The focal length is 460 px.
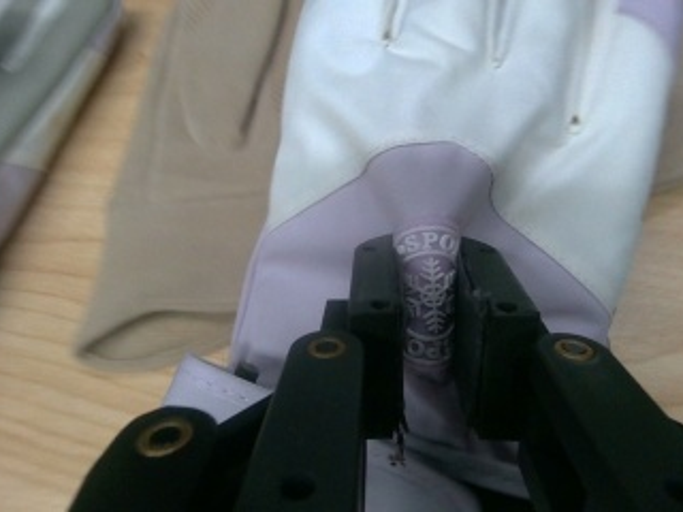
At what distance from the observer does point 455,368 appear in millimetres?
89

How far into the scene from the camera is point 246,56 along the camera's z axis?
8.40 inches

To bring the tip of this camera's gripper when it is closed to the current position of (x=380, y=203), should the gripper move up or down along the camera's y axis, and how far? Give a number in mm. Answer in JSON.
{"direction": "up", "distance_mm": 21}

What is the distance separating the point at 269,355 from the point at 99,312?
0.09 meters

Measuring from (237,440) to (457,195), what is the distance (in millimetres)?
74

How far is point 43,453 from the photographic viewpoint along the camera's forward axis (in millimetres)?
153

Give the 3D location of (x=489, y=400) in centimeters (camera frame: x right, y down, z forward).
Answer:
(2.5, 2.4, 7.6)

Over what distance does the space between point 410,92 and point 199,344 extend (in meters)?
0.10

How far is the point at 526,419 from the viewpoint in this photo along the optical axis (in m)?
0.07

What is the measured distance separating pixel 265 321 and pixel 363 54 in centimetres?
8.1

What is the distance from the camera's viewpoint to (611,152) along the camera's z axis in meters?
0.12

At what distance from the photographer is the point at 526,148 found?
122 mm

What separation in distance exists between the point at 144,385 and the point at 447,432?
0.11 meters

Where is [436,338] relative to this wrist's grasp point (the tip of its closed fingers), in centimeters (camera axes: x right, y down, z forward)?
(0.2, 0.8, -1.8)

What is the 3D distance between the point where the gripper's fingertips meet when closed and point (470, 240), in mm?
19

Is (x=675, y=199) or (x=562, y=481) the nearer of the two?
(x=562, y=481)

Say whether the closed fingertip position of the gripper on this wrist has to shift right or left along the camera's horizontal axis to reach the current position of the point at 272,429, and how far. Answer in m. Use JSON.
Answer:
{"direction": "left", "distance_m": 0.026}

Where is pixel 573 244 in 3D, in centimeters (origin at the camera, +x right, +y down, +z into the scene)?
(6.0, -0.3, 11.4)

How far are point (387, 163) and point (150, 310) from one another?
102mm

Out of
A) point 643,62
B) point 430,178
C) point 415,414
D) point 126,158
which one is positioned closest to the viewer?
point 415,414

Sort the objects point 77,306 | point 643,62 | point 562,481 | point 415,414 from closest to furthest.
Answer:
1. point 562,481
2. point 415,414
3. point 643,62
4. point 77,306

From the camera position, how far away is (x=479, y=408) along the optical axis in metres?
0.08

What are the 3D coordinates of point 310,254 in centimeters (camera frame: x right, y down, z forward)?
(-0.7, 0.0, 11.5)

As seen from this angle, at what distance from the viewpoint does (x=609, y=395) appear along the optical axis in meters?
0.06

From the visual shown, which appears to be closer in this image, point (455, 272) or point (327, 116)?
point (455, 272)

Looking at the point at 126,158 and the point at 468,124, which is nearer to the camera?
the point at 468,124

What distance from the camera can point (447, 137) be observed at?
0.12 meters
